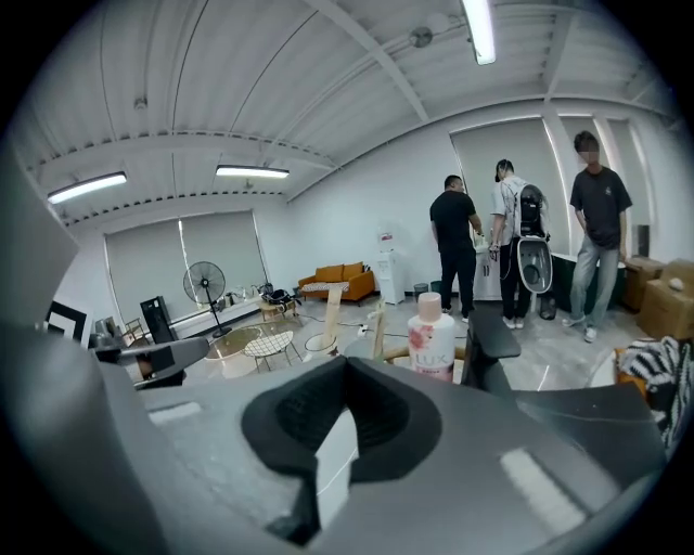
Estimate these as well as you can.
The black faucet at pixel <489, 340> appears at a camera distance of 0.15m.
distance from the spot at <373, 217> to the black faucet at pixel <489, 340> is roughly 3.04m
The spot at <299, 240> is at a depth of 4.40m.
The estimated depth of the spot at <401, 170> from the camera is 2.39m.
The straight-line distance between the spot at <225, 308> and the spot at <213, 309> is 0.49m.
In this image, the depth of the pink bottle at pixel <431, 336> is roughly 0.20m.
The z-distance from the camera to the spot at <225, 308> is 3.09m.
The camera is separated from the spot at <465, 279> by 1.53m.
